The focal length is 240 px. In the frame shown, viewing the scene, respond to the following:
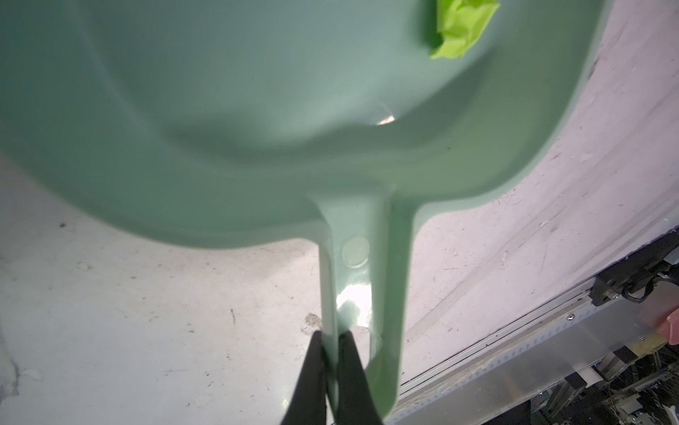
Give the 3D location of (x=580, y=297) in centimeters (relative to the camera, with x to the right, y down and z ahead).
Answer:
(29.0, 9.6, 28.0)

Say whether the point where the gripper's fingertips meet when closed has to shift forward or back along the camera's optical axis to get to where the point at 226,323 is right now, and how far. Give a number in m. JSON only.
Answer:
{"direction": "forward", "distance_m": 0.040}

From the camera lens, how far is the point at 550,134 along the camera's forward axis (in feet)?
0.24

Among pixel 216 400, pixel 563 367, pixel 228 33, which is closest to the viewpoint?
pixel 228 33

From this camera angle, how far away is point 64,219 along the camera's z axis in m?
0.08

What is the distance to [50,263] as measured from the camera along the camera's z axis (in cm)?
8.9

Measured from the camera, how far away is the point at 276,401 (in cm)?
20.6

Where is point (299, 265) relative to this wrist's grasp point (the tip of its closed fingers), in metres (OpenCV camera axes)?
(-0.017, -0.024, 0.031)

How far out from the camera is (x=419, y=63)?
0.08 metres

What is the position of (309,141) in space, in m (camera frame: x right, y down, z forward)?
(-0.008, -0.022, 0.083)

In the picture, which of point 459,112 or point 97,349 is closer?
point 459,112

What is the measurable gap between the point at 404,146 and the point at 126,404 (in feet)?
0.71

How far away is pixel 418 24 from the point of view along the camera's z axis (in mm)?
75

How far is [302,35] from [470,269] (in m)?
0.18

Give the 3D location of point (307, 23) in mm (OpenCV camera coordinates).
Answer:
(-7, -50, 68)

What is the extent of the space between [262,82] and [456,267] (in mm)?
162

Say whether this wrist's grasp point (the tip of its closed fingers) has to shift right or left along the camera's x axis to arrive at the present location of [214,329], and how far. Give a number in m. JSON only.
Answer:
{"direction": "left", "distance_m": 0.066}

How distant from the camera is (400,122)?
0.09 m

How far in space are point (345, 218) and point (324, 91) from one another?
0.128 feet

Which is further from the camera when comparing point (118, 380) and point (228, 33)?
point (118, 380)

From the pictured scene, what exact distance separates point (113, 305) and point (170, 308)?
2.2 cm

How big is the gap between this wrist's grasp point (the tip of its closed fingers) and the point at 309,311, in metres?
0.06

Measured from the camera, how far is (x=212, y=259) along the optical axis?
10.8 cm

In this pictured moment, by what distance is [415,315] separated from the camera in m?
0.19

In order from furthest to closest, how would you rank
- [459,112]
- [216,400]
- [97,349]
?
[216,400], [97,349], [459,112]

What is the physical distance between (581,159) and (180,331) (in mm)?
247

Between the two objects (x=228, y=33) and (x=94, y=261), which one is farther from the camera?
(x=94, y=261)
